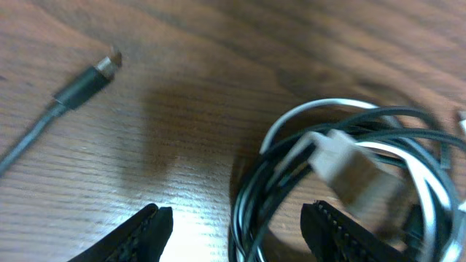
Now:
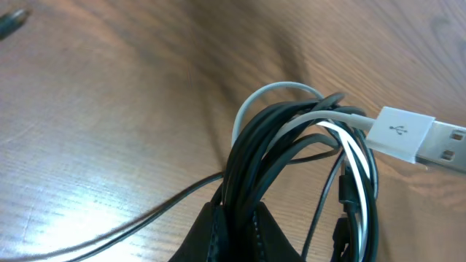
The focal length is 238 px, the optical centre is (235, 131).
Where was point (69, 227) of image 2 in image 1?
out of view
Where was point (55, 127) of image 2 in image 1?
[12, 204]
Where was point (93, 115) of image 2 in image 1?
[69, 172]
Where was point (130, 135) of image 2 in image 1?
[138, 192]
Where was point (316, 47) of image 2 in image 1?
out of view
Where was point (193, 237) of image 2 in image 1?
on the gripper
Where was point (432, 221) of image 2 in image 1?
out of view
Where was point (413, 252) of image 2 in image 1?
out of view
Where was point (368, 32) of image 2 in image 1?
out of view
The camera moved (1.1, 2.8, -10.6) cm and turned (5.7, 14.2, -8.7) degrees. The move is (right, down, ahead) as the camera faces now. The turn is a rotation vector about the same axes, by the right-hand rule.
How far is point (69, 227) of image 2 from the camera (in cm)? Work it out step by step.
Same point in image 1: out of view, so can't triangulate
Estimated depth ~ 18.9 cm
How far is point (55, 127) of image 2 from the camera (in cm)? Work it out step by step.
Same point in image 1: (12, 204)
Lens distortion: small
Without the rotation = (12, 204) rotated by (-5.7, -14.2, 8.7) degrees = (-166, 208)
Parallax in x = -166 - 55 = -221 px
Pixels from centre = -166 - 235 = -401 px
Depth = (focal length * move right - pixels from centre * move ahead) / parallax = (238 * 1.1 - (-401) * (-10.6)) / (-221) = (261.8 - 4250.6) / (-221) = -3988.8 / (-221) = 18.0 cm
